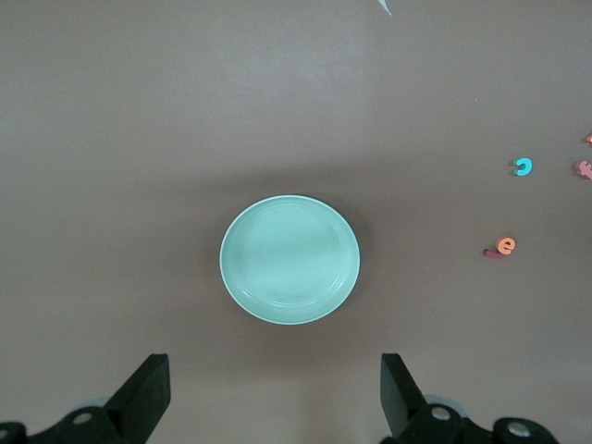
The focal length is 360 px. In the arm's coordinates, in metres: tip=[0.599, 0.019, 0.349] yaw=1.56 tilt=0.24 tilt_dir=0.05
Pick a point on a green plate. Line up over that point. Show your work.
Green plate: pixel (289, 252)
Spot straight below the gripper: (286, 189)
Gap right in the picture ≈ 0.001 m
Gap up in the picture ≈ -0.091 m
Picture right, in the arm's axes = (cos(yaw), sin(yaw)) = (cos(1.56), sin(1.56)) = (0.011, 1.000)
Picture up, in the arm's axes = (-sin(yaw), cos(yaw)) = (-1.000, 0.011)
Move = gap right × picture right + gap up × picture up = 0.001 × (0.011, 1.000) + (-0.091) × (-1.000, 0.011) = (0.091, 0.000) m
Goal = tip + move = (0.599, 0.019) + (0.091, 0.000) = (0.690, 0.019) m
Length of the move = √(0.091² + 0.000²) = 0.091 m
Lined up before moving (within 0.02 m)? 0.091 ≥ 0.02, so no
